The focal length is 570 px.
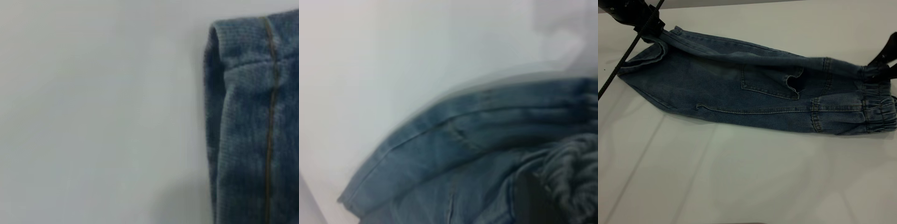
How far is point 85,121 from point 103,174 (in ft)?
0.100

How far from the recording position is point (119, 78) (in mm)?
297

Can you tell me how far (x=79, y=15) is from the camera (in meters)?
0.318

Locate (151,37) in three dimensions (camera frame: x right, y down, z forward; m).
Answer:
(0.001, -0.039, 0.300)

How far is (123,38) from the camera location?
11.99 inches

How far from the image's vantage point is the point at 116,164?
0.282m

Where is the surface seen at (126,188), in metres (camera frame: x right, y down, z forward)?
(-0.011, 0.037, 0.276)

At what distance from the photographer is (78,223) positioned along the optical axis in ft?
0.910

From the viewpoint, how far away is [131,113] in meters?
0.288

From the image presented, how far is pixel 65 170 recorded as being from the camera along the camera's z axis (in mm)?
289

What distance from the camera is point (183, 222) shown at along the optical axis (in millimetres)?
262

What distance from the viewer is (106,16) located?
312 millimetres

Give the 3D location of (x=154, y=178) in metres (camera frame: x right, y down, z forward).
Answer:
(0.003, 0.032, 0.273)
